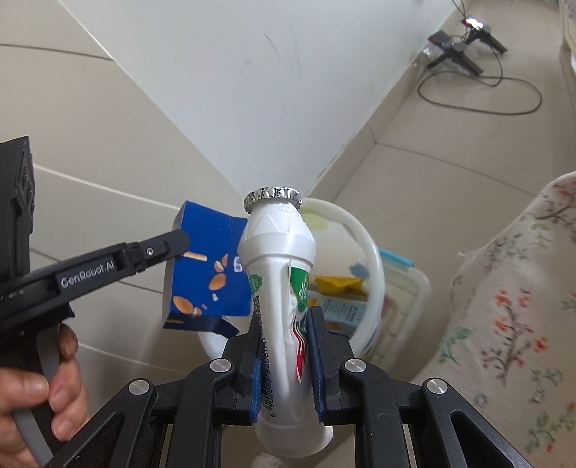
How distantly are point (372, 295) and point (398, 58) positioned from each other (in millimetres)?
881

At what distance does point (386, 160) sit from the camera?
0.630 metres

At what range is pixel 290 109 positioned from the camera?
1.499ft

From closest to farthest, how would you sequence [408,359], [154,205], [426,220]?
[154,205], [408,359], [426,220]

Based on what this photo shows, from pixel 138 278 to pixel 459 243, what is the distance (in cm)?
57.3

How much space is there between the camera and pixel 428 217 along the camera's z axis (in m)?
0.487

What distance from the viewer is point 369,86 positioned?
58.7cm

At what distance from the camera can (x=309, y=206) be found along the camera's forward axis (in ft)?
0.715

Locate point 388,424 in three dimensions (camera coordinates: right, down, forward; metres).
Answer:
(0.024, 0.044, 0.041)

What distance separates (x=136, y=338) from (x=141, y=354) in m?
0.031

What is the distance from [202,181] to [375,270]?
22.7 centimetres

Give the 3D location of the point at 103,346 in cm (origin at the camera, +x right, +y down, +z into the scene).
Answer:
(-25.2, 14.9, 23.2)

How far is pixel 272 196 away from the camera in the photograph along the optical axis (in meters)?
0.094

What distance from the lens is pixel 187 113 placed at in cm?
32.6

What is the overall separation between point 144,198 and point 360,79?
619 mm

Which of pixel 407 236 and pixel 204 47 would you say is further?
pixel 407 236

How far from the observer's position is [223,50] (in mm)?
315

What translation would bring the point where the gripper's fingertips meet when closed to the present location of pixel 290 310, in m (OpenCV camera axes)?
(-0.001, -0.011, -0.047)

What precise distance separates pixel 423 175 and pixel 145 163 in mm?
602

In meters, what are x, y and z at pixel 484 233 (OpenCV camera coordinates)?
(0.420, -0.006, 0.399)

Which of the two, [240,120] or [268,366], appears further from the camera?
[240,120]

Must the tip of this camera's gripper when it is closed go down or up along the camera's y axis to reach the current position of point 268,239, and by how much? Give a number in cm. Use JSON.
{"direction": "up", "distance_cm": 3.5}

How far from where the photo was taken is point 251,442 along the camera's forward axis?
1.270 feet

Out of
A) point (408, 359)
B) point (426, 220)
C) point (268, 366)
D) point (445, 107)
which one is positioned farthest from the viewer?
point (445, 107)

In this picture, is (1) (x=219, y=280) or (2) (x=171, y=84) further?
(2) (x=171, y=84)

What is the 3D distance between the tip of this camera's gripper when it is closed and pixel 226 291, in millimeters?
74

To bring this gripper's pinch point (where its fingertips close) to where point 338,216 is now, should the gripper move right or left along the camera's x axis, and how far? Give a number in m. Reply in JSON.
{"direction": "right", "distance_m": 0.044}
